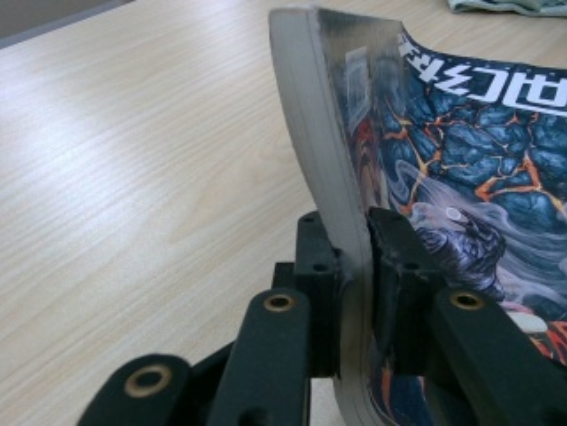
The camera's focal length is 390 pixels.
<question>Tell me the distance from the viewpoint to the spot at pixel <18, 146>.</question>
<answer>About 28.4 centimetres.</answer>
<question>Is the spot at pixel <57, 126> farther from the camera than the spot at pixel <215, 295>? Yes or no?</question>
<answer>Yes.</answer>
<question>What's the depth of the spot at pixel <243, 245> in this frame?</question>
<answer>About 19.6 centimetres.</answer>
